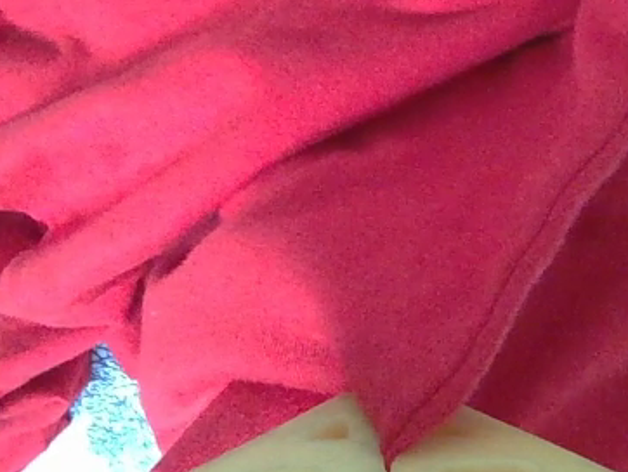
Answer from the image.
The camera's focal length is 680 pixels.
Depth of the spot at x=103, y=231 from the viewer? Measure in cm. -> approximately 19.8 centimetres
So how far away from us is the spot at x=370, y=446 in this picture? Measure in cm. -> approximately 7.7 centimetres
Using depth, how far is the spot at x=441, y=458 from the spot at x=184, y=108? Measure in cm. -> approximately 12.6 centimetres
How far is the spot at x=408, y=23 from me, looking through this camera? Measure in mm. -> approximately 153 millimetres
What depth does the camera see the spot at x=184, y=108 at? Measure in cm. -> approximately 17.6 centimetres
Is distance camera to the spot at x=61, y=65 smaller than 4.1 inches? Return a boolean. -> false
